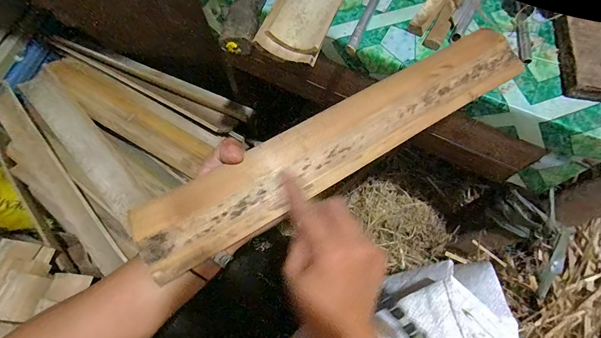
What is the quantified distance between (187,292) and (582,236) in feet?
2.04

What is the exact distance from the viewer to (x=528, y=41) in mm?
354

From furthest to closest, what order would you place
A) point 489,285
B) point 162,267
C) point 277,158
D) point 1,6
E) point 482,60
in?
point 1,6
point 489,285
point 482,60
point 277,158
point 162,267

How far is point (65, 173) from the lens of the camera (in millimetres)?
582

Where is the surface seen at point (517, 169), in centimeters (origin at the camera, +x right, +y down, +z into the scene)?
(29.0, 0.1, 39.9)

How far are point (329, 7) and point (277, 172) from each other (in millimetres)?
219

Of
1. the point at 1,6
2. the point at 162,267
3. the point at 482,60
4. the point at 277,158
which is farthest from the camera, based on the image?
the point at 1,6

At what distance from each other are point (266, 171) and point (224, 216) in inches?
2.17

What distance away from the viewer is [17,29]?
625mm

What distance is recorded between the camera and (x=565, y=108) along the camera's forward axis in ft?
1.05

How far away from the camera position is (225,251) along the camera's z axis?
0.28m

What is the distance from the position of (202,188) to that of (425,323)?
29.1 cm

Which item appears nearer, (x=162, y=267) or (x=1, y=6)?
(x=162, y=267)

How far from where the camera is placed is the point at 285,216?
0.28m

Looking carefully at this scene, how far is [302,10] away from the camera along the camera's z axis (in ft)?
1.21

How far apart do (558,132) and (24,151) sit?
86.4 centimetres

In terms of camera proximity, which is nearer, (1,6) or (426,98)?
(426,98)

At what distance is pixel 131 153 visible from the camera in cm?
57.8

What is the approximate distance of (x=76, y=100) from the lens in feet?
1.98

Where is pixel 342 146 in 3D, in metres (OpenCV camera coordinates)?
(0.041, -0.022, 0.295)

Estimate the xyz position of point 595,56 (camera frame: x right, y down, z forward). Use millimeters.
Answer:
(322, -122, 325)

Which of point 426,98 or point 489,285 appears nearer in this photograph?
point 426,98

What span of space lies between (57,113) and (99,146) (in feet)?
0.39
